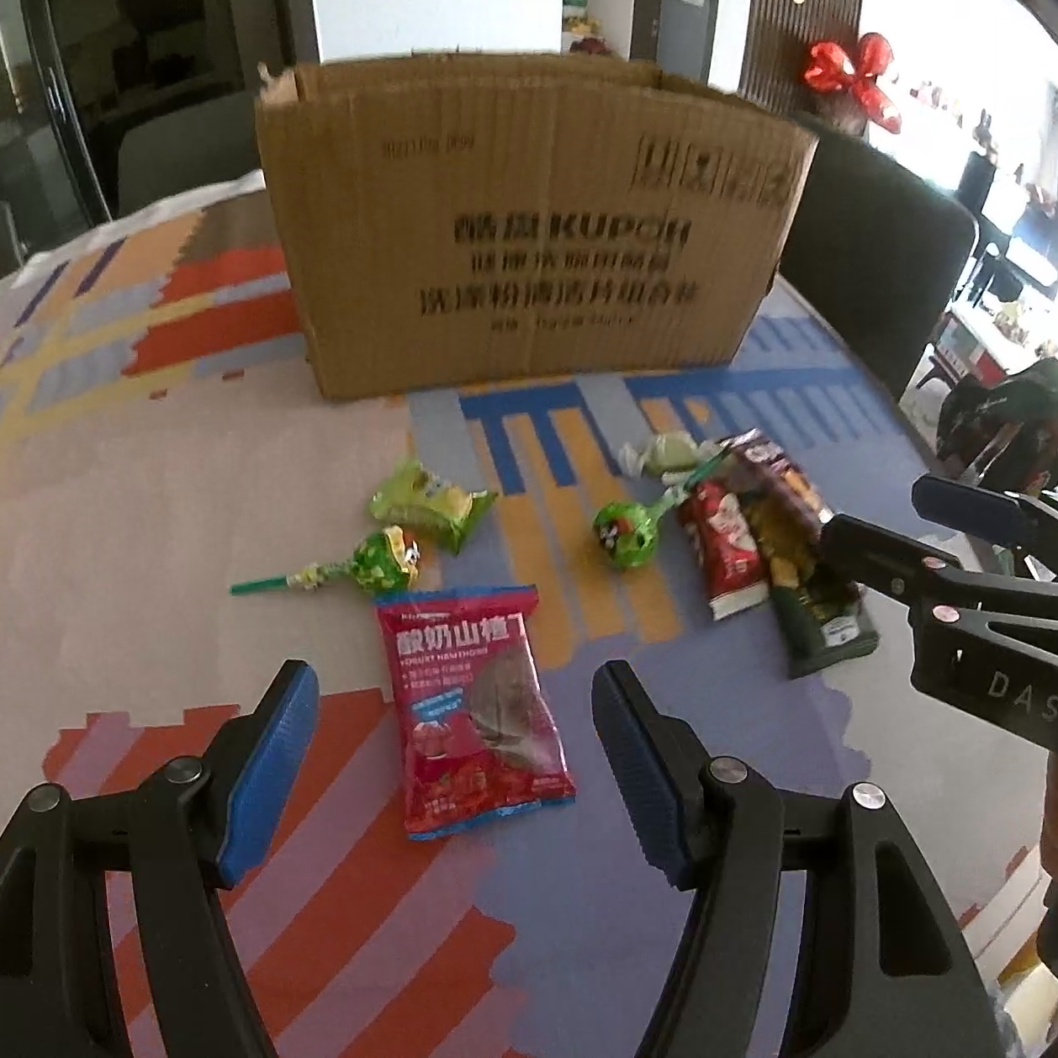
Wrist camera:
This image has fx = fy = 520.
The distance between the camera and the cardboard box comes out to 6.7 inches.
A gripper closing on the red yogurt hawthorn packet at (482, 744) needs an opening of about 1.8 inches.
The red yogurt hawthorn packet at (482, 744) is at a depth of 5.9 inches.
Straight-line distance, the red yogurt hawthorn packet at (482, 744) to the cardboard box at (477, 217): 7.3 inches.
